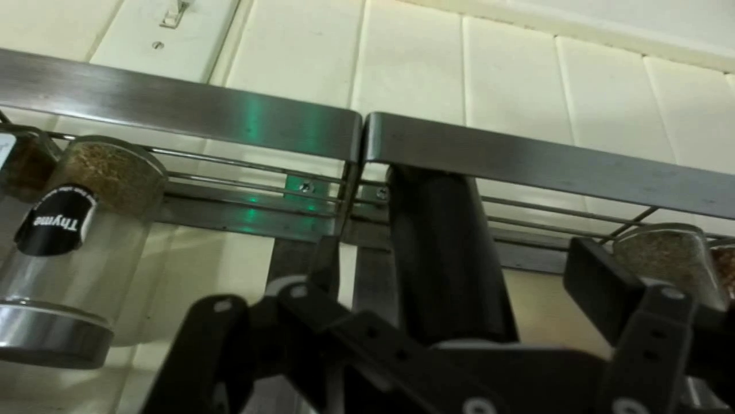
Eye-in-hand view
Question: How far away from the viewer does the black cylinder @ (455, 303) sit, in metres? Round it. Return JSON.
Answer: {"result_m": 0.13}

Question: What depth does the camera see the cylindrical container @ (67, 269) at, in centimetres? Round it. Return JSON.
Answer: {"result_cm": 15}

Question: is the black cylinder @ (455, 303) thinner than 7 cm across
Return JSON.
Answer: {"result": true}

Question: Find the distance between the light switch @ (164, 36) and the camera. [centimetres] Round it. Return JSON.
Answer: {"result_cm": 28}

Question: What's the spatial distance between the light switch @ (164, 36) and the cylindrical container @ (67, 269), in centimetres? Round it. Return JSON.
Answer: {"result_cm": 18}

